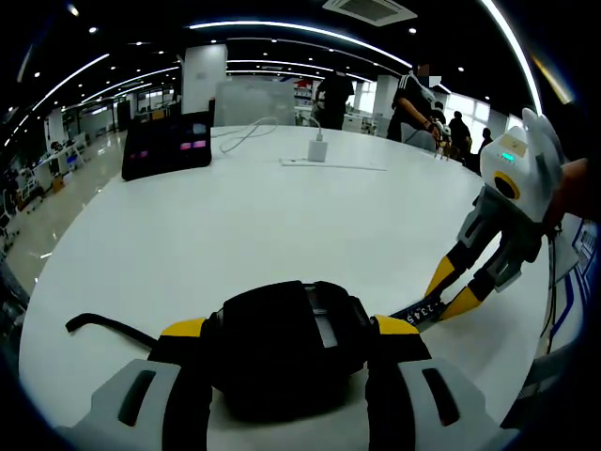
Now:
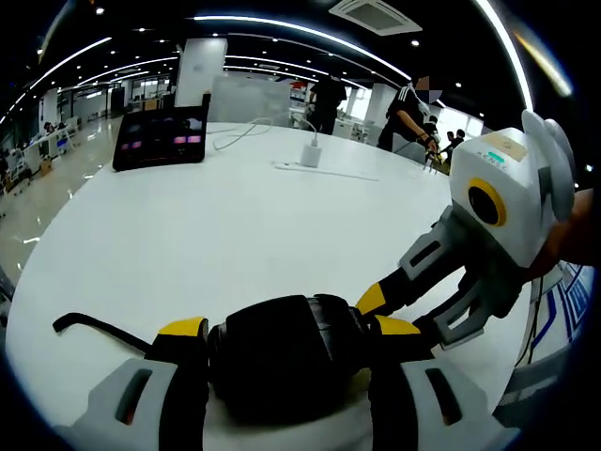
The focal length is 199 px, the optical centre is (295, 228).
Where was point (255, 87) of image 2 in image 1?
[260, 89]
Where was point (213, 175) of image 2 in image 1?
[222, 177]
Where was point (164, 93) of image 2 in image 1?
[170, 103]
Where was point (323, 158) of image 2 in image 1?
[330, 152]
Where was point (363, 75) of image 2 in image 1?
[367, 68]
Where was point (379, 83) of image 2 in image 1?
[383, 74]
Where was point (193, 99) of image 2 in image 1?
[200, 105]
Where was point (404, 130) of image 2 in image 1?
[410, 118]
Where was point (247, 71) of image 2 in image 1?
[250, 74]
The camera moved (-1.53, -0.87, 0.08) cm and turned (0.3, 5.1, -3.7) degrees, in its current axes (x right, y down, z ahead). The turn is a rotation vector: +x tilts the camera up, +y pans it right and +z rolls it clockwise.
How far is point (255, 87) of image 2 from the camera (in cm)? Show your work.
Same point in image 1: (260, 89)
Lens distortion: too large to triangulate
Depth by eye ≈ 86.2 cm
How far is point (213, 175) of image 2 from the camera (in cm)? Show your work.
Same point in image 1: (222, 177)
Lens distortion: too large to triangulate
Depth by eye ≈ 35.7 cm
